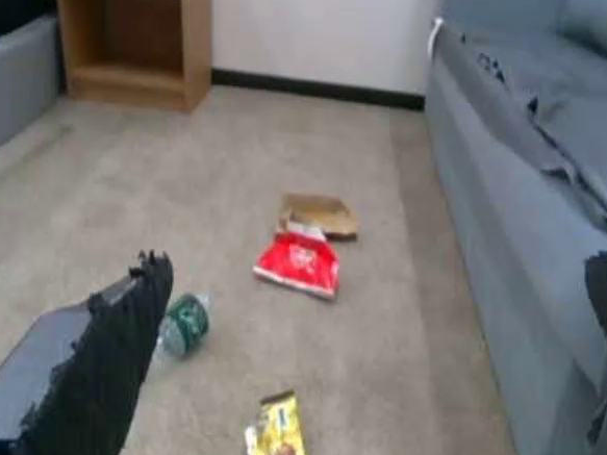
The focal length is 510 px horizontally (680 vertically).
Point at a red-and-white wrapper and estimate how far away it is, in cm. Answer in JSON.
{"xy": [299, 259], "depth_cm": 99.1}
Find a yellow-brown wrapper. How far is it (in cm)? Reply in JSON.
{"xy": [275, 444], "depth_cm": 68.1}
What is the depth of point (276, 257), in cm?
100.2
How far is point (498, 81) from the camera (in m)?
0.990
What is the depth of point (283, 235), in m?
1.010
